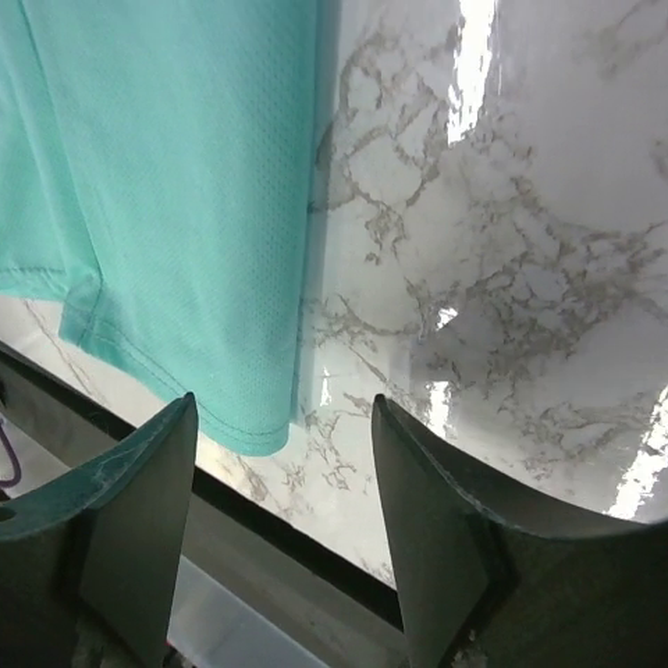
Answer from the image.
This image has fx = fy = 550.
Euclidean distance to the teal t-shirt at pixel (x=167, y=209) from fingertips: 7 cm
